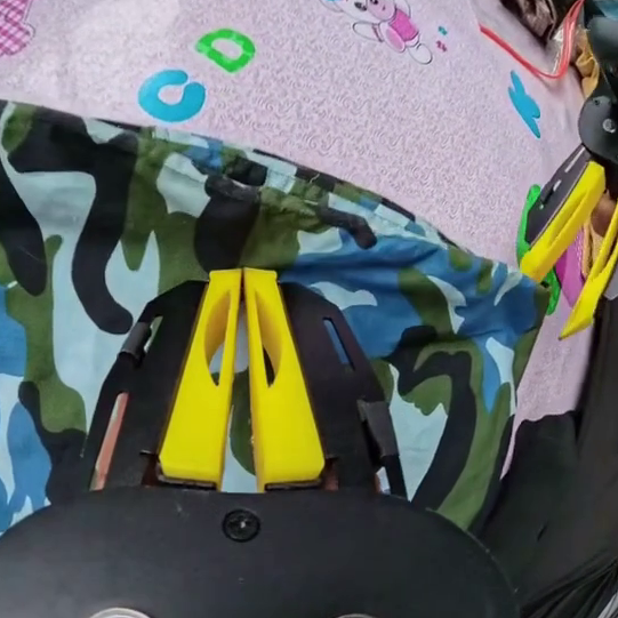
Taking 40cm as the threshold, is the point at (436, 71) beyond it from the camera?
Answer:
nope
